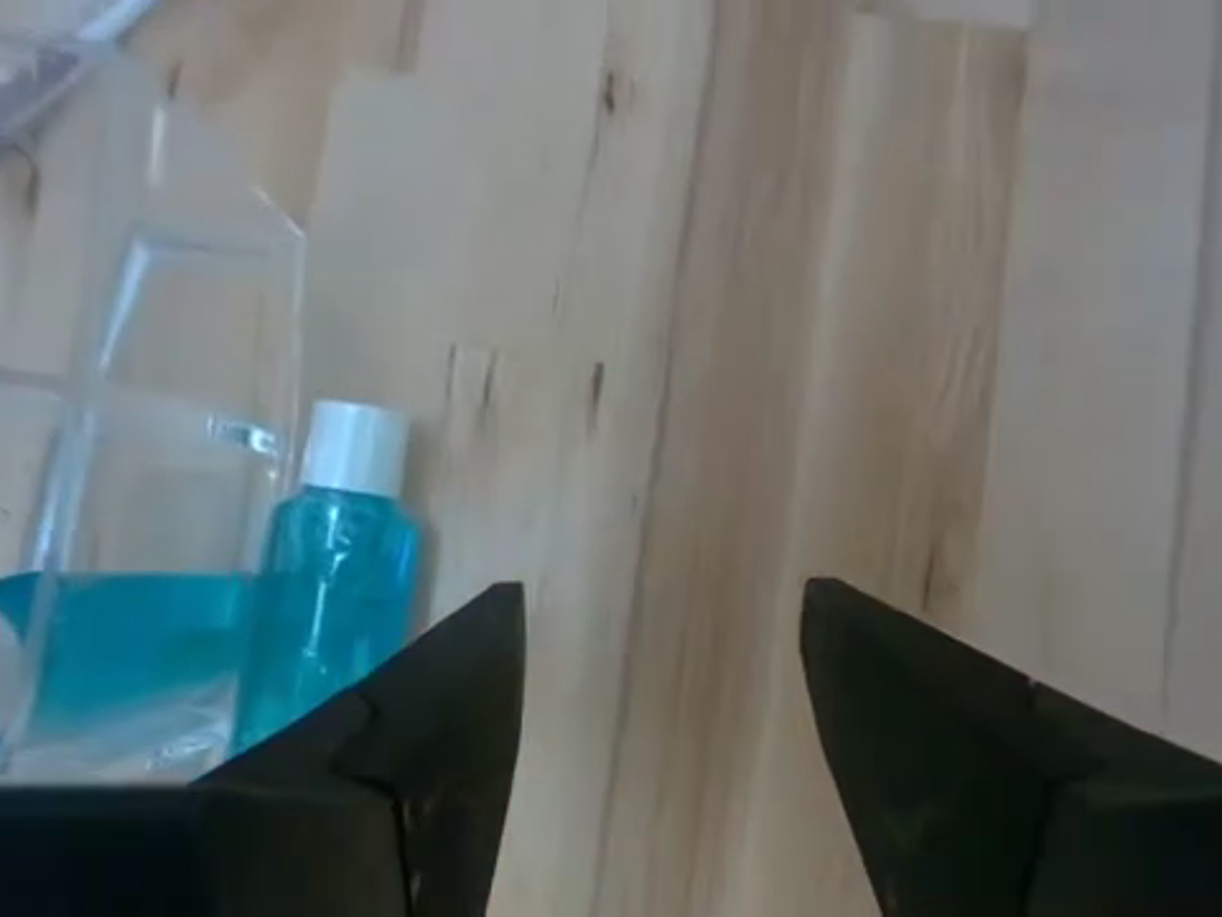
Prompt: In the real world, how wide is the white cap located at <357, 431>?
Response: about 21 millimetres

